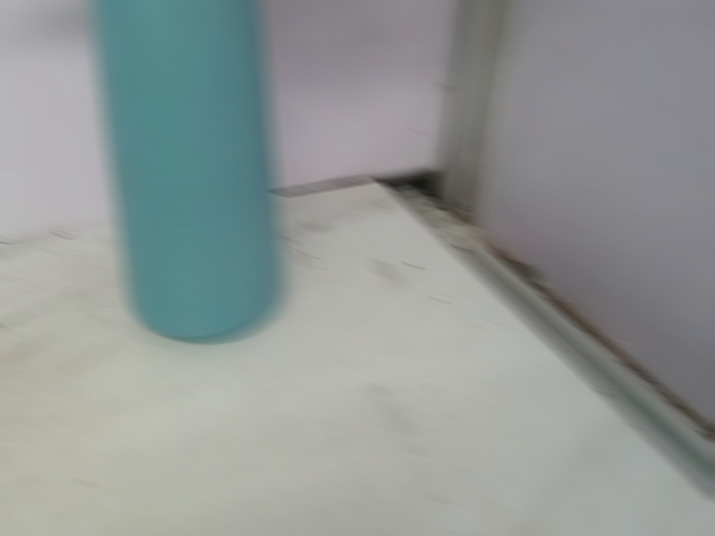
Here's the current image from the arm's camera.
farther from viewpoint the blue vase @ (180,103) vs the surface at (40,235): surface at (40,235)
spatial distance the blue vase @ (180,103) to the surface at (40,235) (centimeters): 24.0
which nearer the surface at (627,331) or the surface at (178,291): surface at (178,291)
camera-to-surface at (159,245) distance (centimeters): 30.0
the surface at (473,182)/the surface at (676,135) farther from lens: surface at (473,182)
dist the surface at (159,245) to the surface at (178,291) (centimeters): 2.7
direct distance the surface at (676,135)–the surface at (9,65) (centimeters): 42.4
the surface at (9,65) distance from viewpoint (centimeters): 37.6
